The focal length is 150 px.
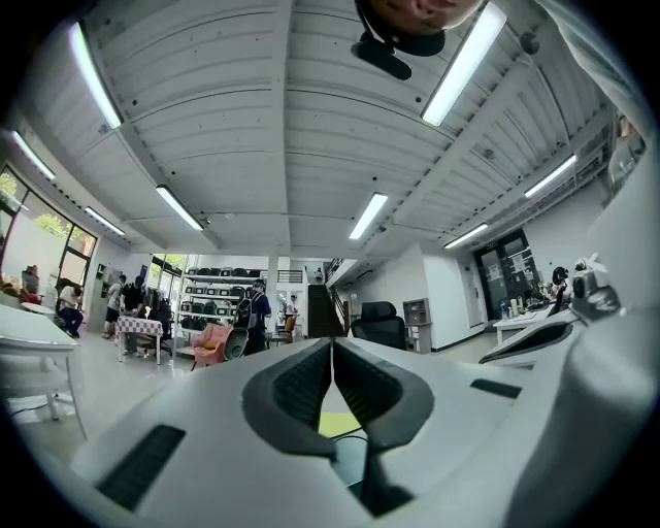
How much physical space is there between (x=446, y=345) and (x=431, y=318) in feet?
2.655

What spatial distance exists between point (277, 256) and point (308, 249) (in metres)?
0.797

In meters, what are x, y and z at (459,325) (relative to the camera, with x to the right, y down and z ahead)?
(3.291, 1.583, 3.124)

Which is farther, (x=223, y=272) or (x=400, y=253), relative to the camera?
(x=400, y=253)

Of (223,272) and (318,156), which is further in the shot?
(223,272)

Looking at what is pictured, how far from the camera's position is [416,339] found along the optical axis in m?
3.037

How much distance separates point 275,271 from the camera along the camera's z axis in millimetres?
3542

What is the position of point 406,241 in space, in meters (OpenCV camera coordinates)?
(1.992, -0.553, 3.764)

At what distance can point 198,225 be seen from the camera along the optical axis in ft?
6.894

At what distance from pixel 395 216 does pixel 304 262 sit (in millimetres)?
3567

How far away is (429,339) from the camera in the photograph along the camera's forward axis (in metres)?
2.978

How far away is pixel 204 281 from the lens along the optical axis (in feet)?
9.628

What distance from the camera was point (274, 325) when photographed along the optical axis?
3.094 meters

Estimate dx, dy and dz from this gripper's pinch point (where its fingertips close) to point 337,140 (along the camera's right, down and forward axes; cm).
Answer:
(8.0, -139.5, 133.5)

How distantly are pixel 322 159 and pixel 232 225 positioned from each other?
2.207 meters

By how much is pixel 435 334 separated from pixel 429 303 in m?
0.727

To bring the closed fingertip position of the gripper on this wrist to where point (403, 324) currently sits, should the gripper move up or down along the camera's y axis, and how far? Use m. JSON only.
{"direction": "down", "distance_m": 0.497}

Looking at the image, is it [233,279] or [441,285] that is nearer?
[233,279]

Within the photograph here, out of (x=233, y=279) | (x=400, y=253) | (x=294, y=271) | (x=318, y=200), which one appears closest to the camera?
(x=318, y=200)

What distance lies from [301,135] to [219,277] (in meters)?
3.047

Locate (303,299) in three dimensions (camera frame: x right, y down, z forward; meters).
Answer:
(-0.880, 1.235, 5.146)

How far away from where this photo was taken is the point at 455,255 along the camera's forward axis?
381.1 centimetres

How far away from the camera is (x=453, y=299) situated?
3314mm

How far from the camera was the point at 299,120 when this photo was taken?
3.938 ft

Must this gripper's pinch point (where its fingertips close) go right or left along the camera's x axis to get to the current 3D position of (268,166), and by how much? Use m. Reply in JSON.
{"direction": "left", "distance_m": 0.772}

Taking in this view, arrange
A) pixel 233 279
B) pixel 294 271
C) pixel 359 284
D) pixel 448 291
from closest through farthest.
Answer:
1. pixel 233 279
2. pixel 448 291
3. pixel 294 271
4. pixel 359 284

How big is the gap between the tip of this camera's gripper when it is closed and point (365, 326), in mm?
1230
